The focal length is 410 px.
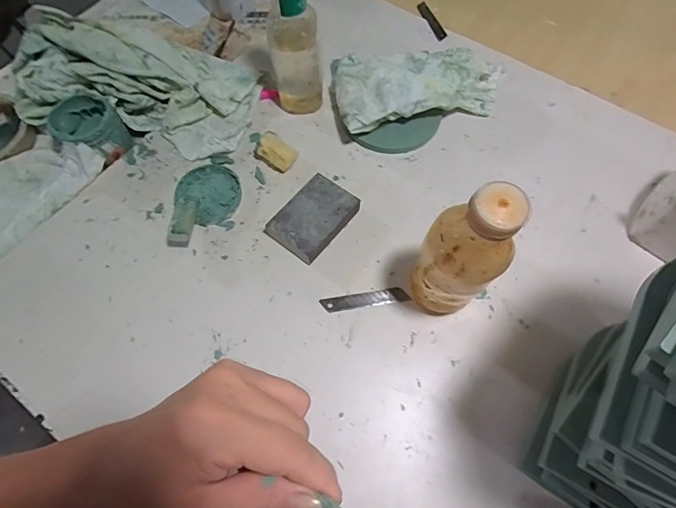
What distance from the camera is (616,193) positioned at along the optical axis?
20.83 inches

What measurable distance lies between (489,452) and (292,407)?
28.2 cm

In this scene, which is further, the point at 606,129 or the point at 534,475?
the point at 606,129

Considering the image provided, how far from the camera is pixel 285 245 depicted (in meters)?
0.486

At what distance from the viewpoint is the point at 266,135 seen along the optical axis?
21.04 inches

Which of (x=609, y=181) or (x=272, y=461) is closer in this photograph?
(x=272, y=461)

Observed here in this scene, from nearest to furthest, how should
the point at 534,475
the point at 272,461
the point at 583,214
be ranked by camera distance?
the point at 272,461 → the point at 534,475 → the point at 583,214

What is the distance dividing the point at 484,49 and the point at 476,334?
44.5 centimetres

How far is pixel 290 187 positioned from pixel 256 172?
5.2 centimetres

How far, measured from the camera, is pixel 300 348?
45.5cm

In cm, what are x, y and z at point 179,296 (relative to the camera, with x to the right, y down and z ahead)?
(-18.4, 4.9, 47.7)

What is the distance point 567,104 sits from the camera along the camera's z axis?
0.590m

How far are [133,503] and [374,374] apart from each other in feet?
0.965

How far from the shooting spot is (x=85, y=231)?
1.668 feet

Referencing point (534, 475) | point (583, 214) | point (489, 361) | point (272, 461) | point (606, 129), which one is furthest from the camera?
point (606, 129)

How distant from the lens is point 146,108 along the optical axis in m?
0.566

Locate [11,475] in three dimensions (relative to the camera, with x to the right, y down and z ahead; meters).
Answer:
(-0.180, 0.122, 0.227)

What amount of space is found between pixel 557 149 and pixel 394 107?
23.4 centimetres

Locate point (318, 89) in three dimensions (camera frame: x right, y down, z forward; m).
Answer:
(-0.026, -0.219, 0.550)

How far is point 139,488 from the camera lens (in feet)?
0.587

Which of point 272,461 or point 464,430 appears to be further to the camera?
point 464,430

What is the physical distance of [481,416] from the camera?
0.424 meters

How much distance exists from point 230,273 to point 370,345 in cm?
18.8
